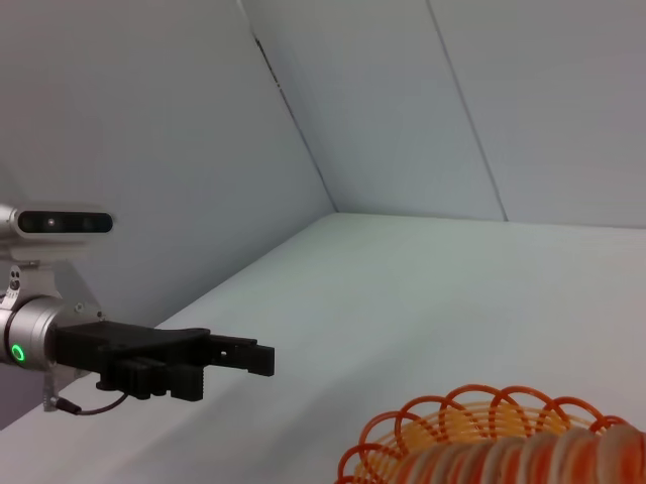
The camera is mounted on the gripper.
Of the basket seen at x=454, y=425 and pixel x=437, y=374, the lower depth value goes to the basket seen at x=454, y=425.
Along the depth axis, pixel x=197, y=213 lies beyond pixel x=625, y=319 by 0.514 meters.
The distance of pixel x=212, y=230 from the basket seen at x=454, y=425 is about 0.669 meters.
